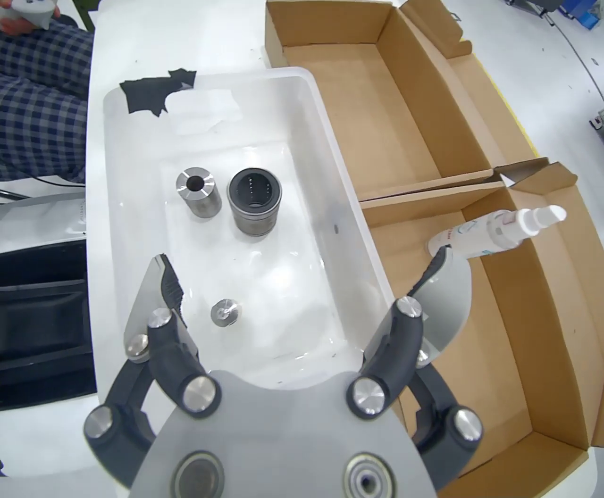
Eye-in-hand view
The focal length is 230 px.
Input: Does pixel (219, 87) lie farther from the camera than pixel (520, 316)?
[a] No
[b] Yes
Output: a
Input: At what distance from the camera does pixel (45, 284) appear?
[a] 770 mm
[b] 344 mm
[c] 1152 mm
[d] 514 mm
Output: d
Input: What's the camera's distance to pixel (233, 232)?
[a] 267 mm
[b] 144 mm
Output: a
